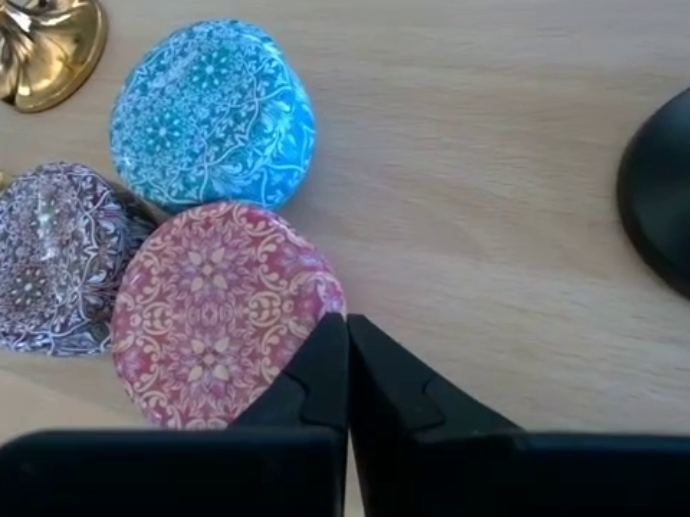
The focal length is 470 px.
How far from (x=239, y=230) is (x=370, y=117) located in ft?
0.23

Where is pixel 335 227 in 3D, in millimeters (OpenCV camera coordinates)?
(-3, -10, 154)

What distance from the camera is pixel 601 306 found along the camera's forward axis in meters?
0.13

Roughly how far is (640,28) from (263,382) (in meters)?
0.15

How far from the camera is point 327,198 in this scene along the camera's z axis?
0.517ft

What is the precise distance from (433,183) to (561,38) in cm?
6.0

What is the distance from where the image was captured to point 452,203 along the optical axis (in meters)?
0.15

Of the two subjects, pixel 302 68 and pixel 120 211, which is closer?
pixel 120 211

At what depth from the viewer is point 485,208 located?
0.472 feet

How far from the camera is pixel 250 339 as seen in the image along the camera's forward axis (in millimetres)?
108

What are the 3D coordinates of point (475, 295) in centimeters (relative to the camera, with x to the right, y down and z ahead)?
(3.7, 1.1, 13.9)

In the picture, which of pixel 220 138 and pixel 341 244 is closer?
pixel 220 138

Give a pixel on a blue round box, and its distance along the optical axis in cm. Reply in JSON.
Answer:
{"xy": [216, 115], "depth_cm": 13.2}

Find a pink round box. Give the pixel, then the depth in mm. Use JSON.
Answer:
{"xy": [223, 308], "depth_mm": 112}

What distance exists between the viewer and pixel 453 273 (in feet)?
0.47

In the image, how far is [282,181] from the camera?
0.14 metres

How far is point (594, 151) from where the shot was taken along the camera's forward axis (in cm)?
14.0

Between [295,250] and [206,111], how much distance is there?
0.179 ft
